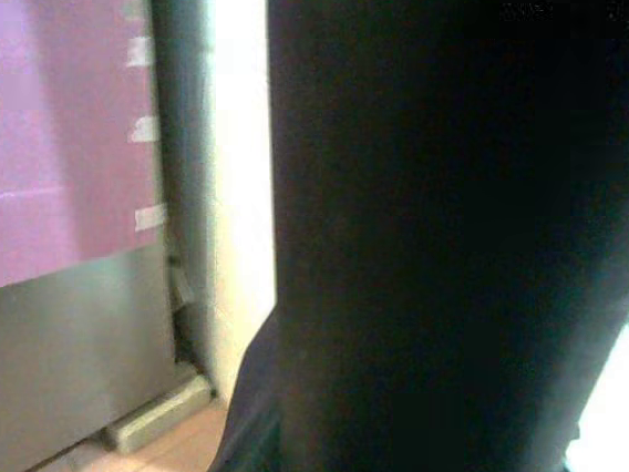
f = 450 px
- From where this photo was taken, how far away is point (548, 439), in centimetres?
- It's roughly 7.7 centimetres from the lens.
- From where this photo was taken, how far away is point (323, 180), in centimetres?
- It's roughly 6.5 centimetres from the lens.
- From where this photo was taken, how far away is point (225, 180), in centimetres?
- It's roughly 67.9 centimetres from the lens.
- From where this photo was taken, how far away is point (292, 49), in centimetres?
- It's roughly 6.2 centimetres from the lens.
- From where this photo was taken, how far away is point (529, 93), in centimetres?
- It's roughly 5.6 centimetres from the lens.
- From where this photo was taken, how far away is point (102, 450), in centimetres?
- It's roughly 81.1 centimetres from the lens.
